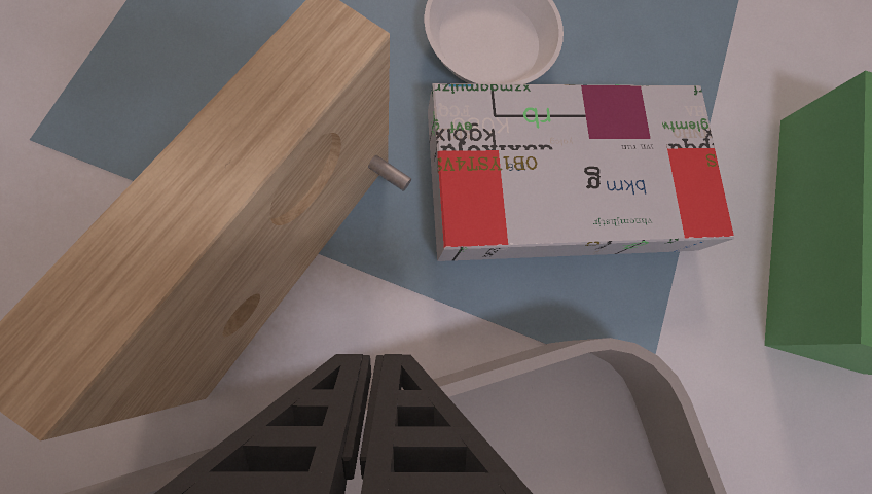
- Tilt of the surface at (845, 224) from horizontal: 90 degrees
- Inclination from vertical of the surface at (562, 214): 90 degrees
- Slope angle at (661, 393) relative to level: 90 degrees
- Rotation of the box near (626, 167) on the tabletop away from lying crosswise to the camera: 4 degrees
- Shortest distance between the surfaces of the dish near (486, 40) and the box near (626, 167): 0.4cm
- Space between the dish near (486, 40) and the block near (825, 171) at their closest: 12.7cm
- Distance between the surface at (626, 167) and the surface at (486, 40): 9.4cm
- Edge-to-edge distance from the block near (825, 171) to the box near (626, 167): 3.8cm
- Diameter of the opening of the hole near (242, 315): 1.8cm
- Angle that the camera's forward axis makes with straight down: 15 degrees
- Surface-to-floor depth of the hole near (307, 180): 0.3cm
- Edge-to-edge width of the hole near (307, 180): 3.2cm
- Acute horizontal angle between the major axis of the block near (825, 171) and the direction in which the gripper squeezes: 75 degrees
